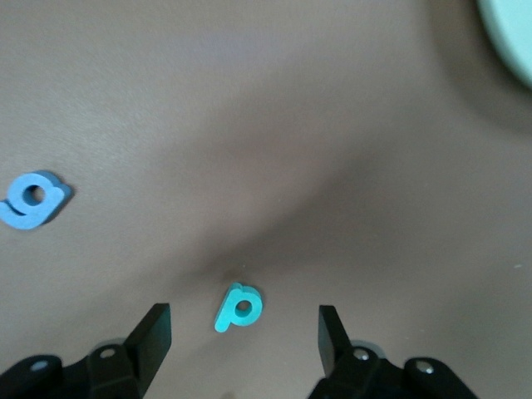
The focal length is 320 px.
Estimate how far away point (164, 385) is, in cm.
21.3
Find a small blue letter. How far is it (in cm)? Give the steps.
Position in the image: (238, 293)
Endpoints: (222, 304), (257, 319)
Apparent span = sqrt((257 - 222)**2 + (319 - 304)**2) = 38 px
Real span ~ 2.5 cm
Depth = focal length * real span / apparent span = 320 * 2.5 / 38 = 21.1 cm
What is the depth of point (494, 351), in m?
0.252
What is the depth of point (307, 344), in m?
0.224
